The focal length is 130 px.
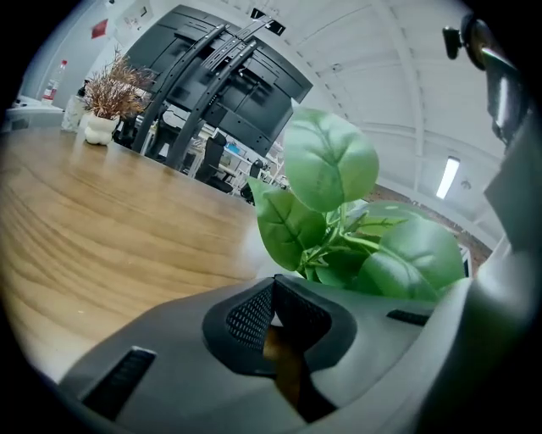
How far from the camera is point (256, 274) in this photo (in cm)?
19.7

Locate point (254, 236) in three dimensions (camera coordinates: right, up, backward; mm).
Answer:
(-44, -53, -315)

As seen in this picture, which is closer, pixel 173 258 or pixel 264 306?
pixel 264 306

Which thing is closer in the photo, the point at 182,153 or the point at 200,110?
the point at 200,110

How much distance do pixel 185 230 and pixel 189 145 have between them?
6.051 ft

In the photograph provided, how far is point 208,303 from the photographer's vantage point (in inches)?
2.38

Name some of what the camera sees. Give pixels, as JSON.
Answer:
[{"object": "leaves", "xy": [332, 162]}]

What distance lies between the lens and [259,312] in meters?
0.077

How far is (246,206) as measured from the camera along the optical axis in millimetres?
519

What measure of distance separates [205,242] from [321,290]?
0.186 metres

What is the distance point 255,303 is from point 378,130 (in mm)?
3285

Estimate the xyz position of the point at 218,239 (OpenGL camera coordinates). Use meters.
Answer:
(-0.098, -0.043, -0.223)

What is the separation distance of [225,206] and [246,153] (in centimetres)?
364.6

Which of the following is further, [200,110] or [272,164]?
[272,164]

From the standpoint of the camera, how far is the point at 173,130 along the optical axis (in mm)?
1074

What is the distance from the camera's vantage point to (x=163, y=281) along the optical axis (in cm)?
9.8

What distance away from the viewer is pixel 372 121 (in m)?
1.742

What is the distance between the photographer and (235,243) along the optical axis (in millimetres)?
243
